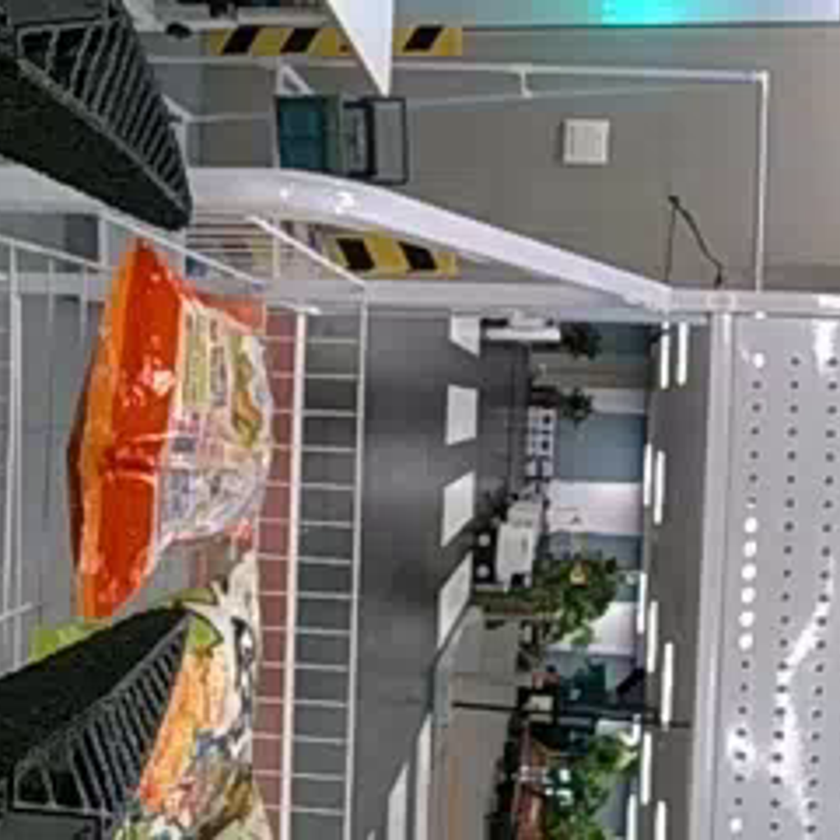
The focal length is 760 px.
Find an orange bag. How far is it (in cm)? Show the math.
Position in the image: (173, 428)
Endpoints: (139, 590), (206, 297)
Span in the image = √((206 - 139)² + (590 - 297)²) = 301 px
Physical span ≈ 13.7 cm
Distance = focal length × physical span / span in the image = 760 × 13.7 / 301 = 34.6 cm
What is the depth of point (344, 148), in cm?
167.8
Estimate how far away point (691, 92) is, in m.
2.08
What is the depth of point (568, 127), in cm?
211.6
